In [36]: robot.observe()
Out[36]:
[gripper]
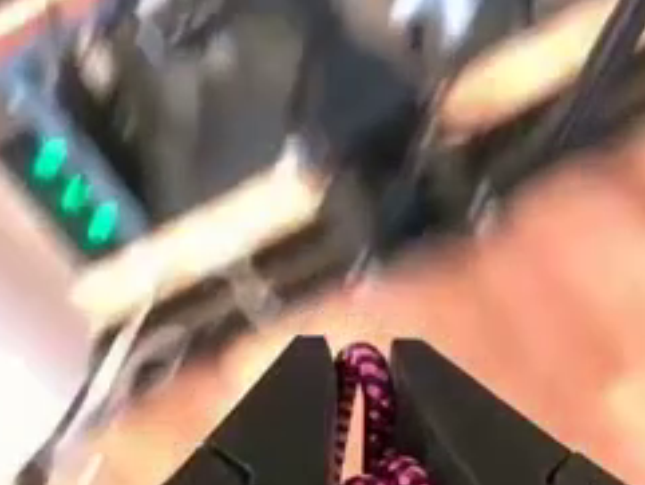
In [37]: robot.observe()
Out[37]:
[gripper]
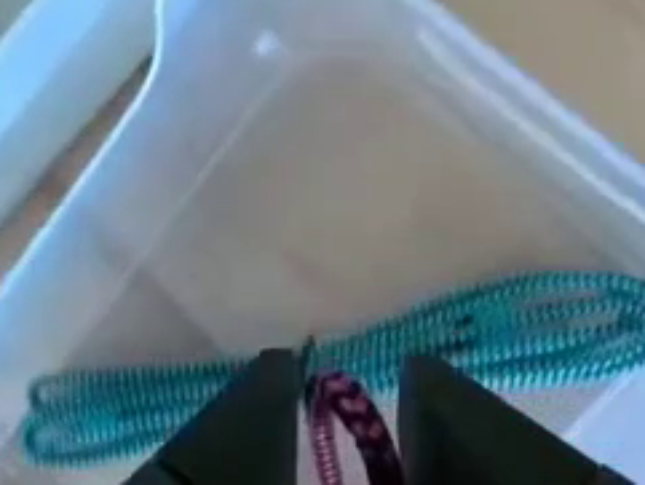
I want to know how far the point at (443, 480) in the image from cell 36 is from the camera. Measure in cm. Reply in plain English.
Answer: From the look of it, the point at (443, 480) in the image from cell 36 is 7.8 cm from the camera.
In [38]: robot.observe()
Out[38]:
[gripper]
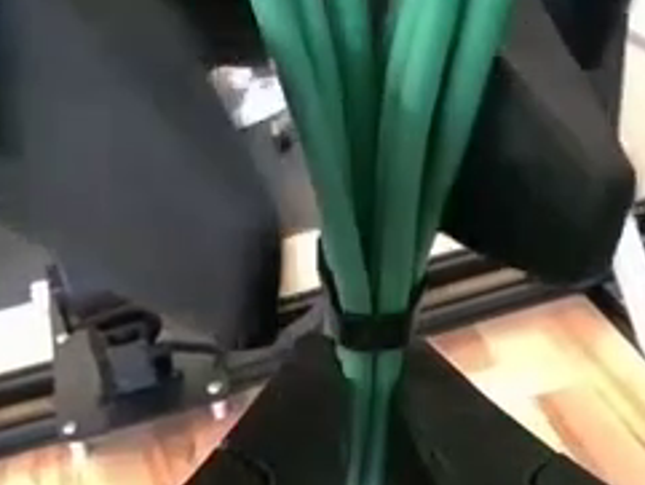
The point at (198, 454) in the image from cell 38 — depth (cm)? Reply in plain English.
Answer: The distance from the camera to the point at (198, 454) in the image from cell 38 comes out to 61.7 cm.
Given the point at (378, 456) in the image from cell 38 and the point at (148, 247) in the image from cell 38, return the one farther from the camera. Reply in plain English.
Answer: Given the point at (378, 456) in the image from cell 38 and the point at (148, 247) in the image from cell 38, the farther one from the lens is the point at (378, 456) in the image from cell 38.
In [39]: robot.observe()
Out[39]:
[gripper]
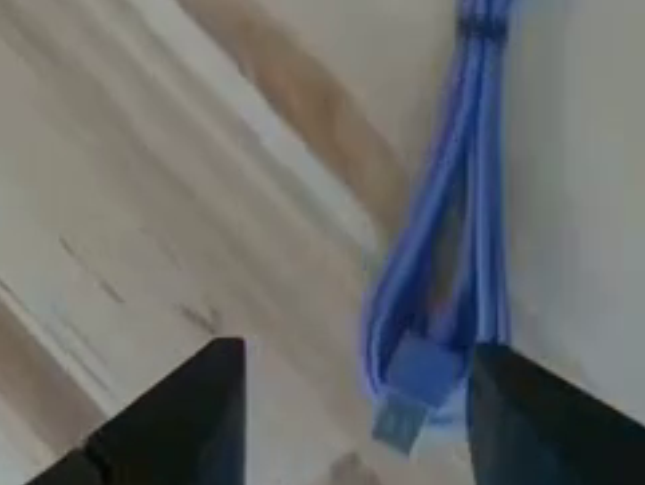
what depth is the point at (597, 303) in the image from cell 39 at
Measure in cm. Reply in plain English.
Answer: The depth of the point at (597, 303) in the image from cell 39 is 21.6 cm.
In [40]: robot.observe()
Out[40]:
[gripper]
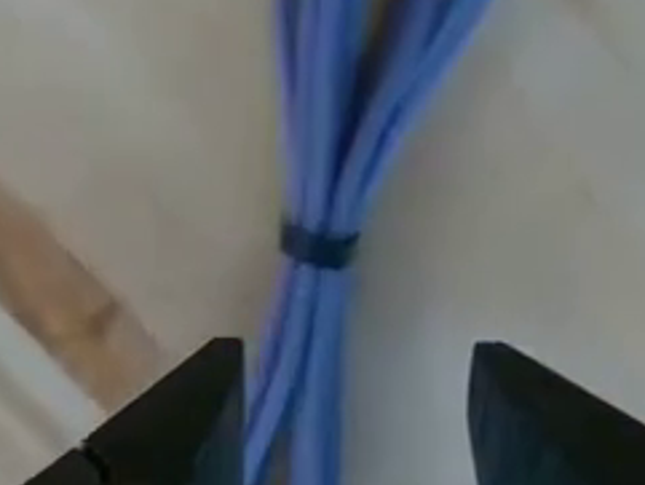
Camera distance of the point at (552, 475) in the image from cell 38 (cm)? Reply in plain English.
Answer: The distance from the camera to the point at (552, 475) in the image from cell 38 comes out to 7.2 cm.
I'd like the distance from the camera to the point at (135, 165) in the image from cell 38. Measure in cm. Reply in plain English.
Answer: From where the picture was taken, the point at (135, 165) in the image from cell 38 is about 6.8 cm away.
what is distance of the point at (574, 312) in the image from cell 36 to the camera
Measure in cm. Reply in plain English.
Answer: The point at (574, 312) in the image from cell 36 has a depth from the camera of 61.0 cm.
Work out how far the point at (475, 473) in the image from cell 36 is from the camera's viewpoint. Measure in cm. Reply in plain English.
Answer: The estimated depth of the point at (475, 473) in the image from cell 36 from the camera is 7.2 cm.
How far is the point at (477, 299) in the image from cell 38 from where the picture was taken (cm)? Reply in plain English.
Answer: The z-distance from the camera to the point at (477, 299) in the image from cell 38 is 71.6 cm.
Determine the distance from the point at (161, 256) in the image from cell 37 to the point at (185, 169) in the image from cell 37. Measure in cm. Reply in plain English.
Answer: The Euclidean distance from the point at (161, 256) in the image from cell 37 to the point at (185, 169) in the image from cell 37 measures 2.4 cm.
